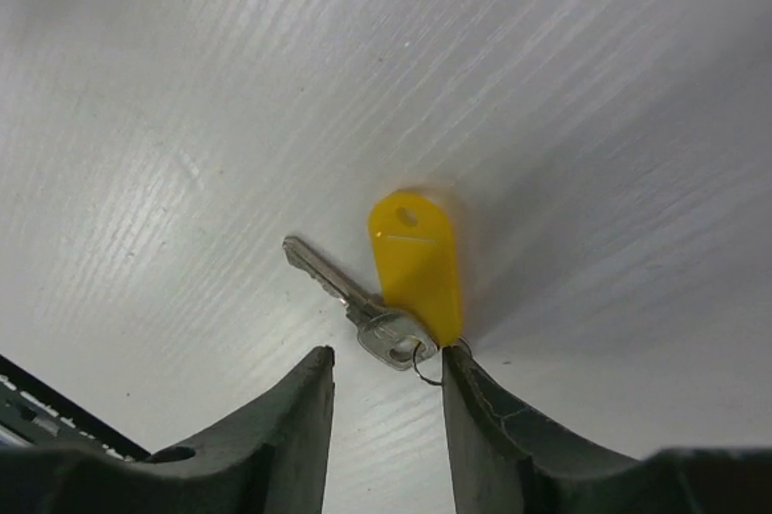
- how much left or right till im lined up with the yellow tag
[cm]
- 0.7 centimeters to the right
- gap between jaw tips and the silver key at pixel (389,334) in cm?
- 0.7 centimeters
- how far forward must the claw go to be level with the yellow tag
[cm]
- 1.1 centimeters
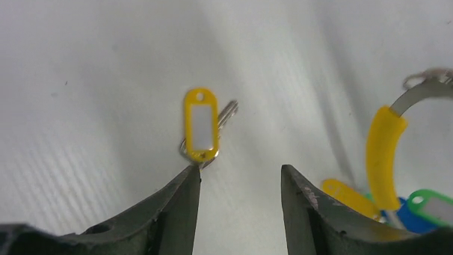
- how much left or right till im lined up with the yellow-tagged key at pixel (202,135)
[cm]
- 2.5 centimeters to the left
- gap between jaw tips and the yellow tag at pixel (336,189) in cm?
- 11.8 centimeters
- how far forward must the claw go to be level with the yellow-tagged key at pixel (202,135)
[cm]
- 4.5 centimeters
